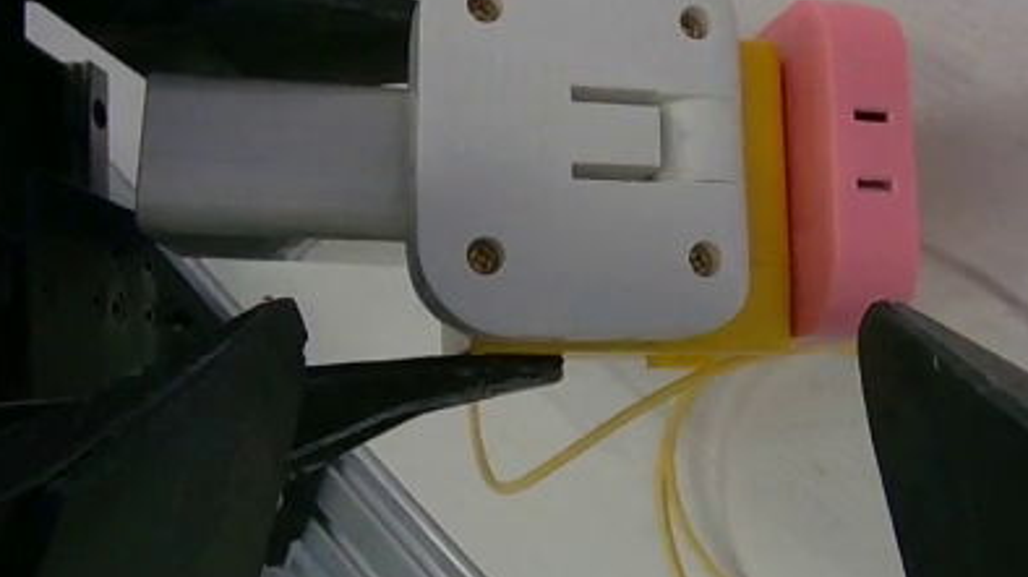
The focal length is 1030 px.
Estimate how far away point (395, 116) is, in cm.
17.8
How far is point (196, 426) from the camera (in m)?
0.110
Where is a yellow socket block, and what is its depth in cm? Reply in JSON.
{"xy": [757, 330], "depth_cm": 18.3}
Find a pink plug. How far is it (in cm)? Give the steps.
Pixel: (849, 137)
Endpoints: (788, 173), (915, 159)
Span in the image = √((915 - 788)² + (173 - 159)²) = 128 px
Actual span ≈ 2.3 cm
Depth = focal length · actual span / span in the image = 1030 · 2.3 / 128 = 18.5 cm
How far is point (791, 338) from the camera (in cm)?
18.7
